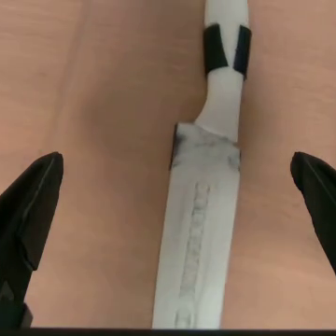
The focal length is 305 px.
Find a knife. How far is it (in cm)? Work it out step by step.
Location: (206, 224)
Endpoints: (172, 160), (238, 169)
Span in the image = sqrt((238 - 172)**2 + (169 - 160)**2) = 67 px
Actual span ~ 4.4 cm
Depth = focal length * actual span / span in the image = 305 * 4.4 / 67 = 20.0 cm
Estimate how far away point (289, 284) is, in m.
0.197
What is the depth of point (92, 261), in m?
0.197
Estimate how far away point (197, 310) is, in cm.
18.1
